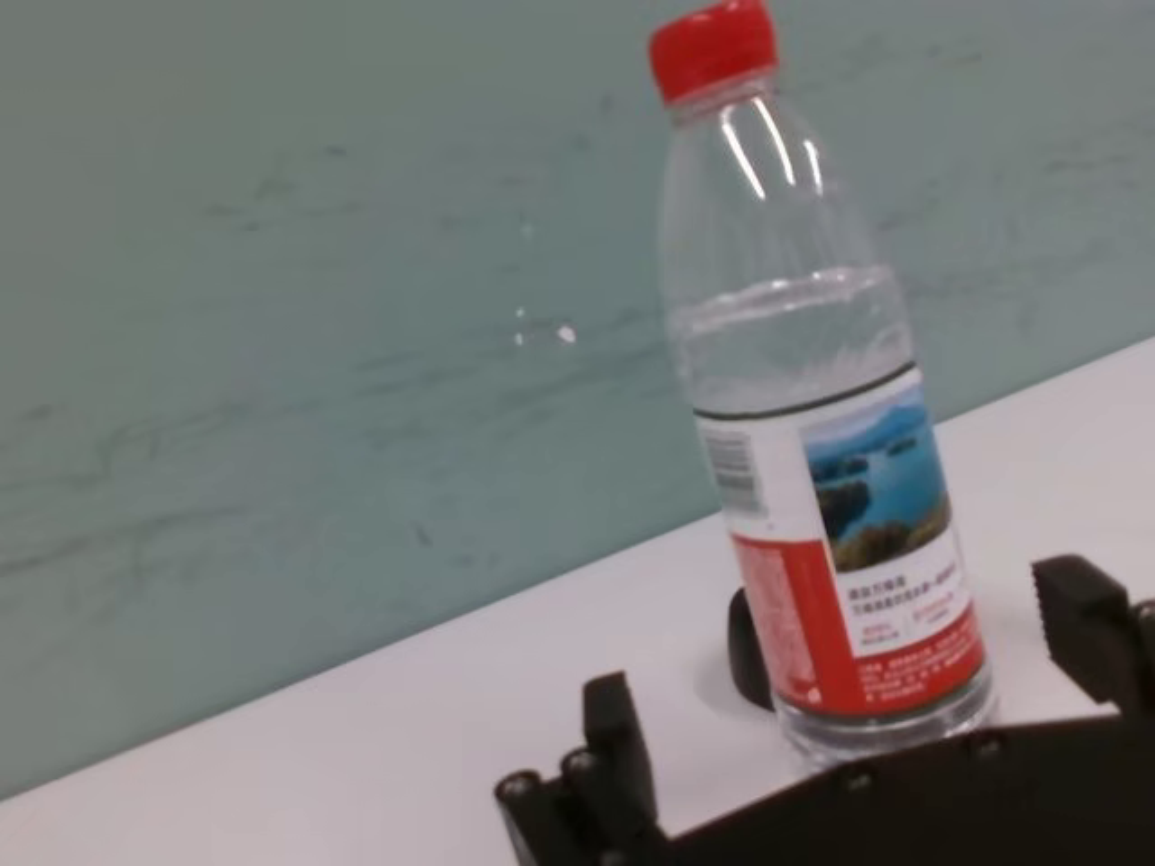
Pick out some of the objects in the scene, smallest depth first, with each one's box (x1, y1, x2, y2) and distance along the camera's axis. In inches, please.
1. clear plastic water bottle: [650, 0, 994, 763]; 10.8 in
2. small black object: [727, 590, 774, 711]; 15.4 in

